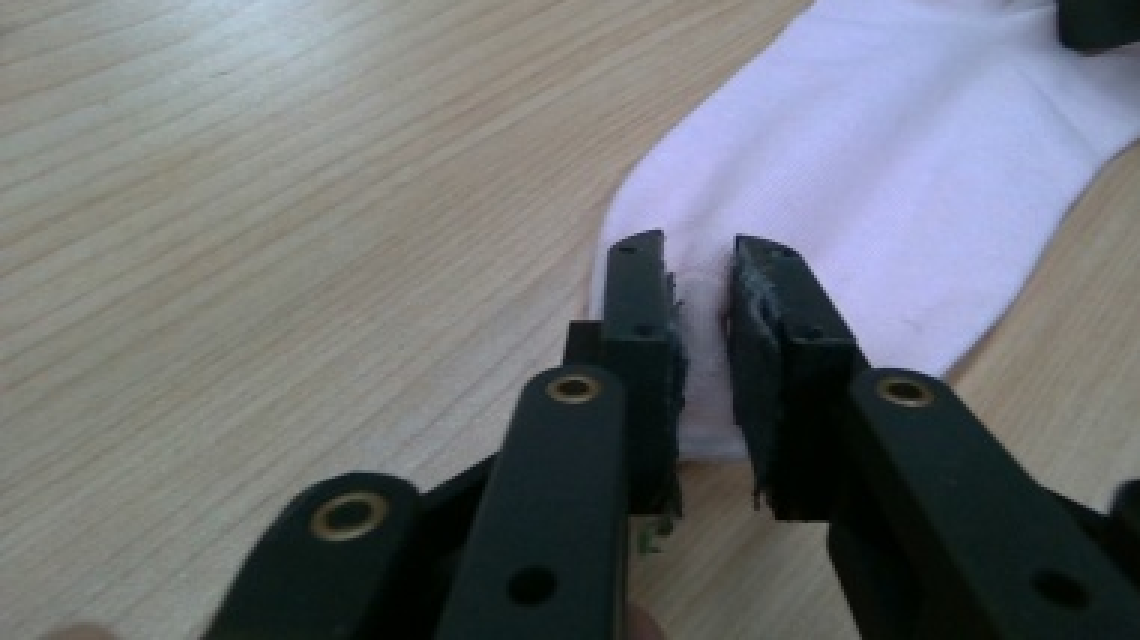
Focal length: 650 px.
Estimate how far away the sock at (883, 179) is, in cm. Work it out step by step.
Actual size ≈ 7.5 cm
Edge pixels: (759, 58), (1008, 300)
Size in the image = sqrt((1008 - 759)^2 + (300 - 58)^2) = 347 px
Distance from the camera = focal length * actual size / size in the image = 650 * 7.5 / 347 = 14.0 cm
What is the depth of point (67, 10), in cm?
13.0
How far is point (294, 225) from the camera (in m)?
0.11
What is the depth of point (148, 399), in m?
0.10
